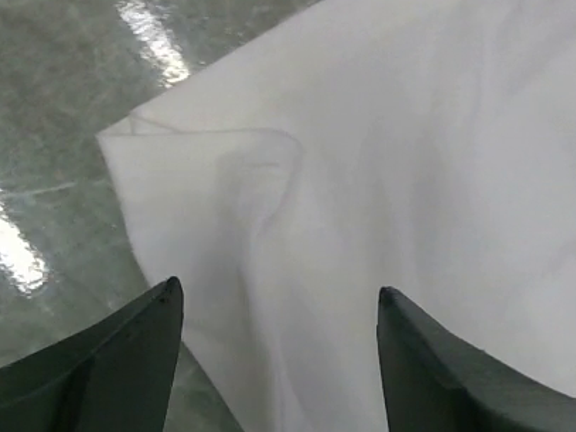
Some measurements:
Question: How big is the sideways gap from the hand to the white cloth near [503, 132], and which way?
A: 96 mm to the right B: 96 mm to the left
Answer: A

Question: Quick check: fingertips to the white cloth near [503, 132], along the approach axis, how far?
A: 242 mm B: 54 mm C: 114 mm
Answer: C

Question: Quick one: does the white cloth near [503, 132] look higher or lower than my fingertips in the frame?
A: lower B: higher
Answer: B

